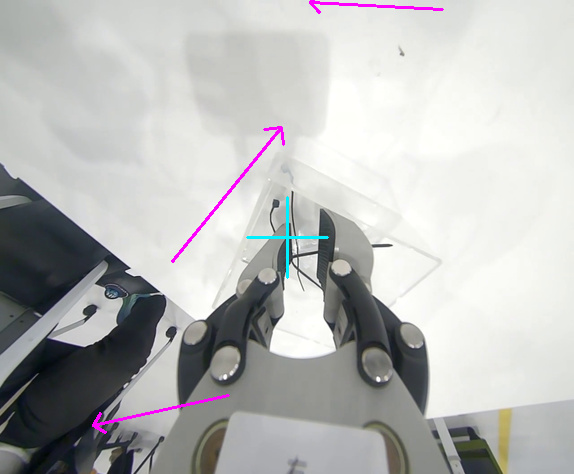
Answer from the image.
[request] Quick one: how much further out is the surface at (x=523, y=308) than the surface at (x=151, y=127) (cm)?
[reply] The additional distance from the camera to the surface at (x=523, y=308), beyond the surface at (x=151, y=127), is 6.2 cm.
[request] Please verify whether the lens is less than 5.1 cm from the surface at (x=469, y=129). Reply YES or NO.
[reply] NO
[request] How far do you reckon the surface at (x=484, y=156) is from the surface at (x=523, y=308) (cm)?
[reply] distance from the surface at (x=484, y=156) to the surface at (x=523, y=308) is roughly 15.6 cm
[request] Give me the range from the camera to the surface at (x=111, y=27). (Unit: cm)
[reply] The z-distance from the camera to the surface at (x=111, y=27) is 9.1 cm.
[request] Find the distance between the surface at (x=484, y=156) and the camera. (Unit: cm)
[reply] The surface at (x=484, y=156) appears at a camera distance of 11.4 cm.
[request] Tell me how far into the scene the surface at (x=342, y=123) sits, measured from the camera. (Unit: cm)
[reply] Seen from the camera, the surface at (x=342, y=123) lies at a depth of 10.8 cm.
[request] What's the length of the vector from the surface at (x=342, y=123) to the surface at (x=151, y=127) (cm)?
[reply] A straight line from the surface at (x=342, y=123) to the surface at (x=151, y=127) would be 10.7 cm long.
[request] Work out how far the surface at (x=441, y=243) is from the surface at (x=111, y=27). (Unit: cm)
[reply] The straight-line distance between the surface at (x=441, y=243) and the surface at (x=111, y=27) is 22.2 cm.
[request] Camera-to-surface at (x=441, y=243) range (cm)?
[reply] From the viewpoint of this photo, the surface at (x=441, y=243) is 14.4 cm away.
